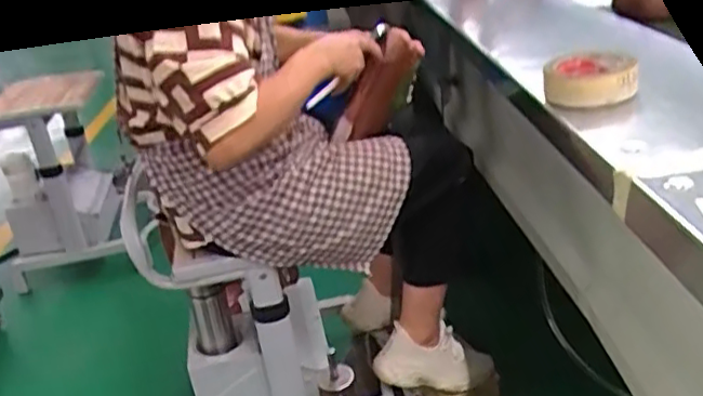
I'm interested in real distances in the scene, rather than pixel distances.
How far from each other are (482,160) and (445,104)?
1.049ft

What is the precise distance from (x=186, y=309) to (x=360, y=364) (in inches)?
21.54

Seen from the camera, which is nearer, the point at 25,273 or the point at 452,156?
the point at 452,156

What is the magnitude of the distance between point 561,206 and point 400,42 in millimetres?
536

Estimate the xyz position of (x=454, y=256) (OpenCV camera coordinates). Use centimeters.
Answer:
(19.7, 11.2, 127.3)

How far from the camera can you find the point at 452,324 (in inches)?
51.63

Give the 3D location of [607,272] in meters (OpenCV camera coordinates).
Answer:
(0.447, 0.129, 1.168)

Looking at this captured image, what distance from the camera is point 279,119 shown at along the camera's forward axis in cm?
95.7

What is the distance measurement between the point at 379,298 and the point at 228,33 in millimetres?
729

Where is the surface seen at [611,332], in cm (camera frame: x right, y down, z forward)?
(44.0, 22.8, 113.1)

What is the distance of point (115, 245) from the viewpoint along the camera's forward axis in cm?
199.4

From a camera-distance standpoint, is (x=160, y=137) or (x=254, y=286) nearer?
(x=160, y=137)

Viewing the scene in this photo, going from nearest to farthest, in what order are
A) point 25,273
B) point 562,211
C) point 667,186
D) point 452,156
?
point 667,186, point 452,156, point 562,211, point 25,273

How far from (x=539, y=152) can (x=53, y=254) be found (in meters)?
1.461

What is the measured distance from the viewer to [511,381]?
1.302m

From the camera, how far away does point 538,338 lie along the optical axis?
1.302 metres

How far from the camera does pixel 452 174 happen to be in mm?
1182

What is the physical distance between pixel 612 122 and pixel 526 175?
0.853 metres

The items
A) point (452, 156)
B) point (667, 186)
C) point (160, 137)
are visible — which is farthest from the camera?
point (452, 156)

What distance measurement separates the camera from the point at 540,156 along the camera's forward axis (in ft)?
4.833

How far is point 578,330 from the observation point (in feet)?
4.271

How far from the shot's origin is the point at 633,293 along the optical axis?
1.113m

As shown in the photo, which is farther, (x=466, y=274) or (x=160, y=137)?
(x=466, y=274)
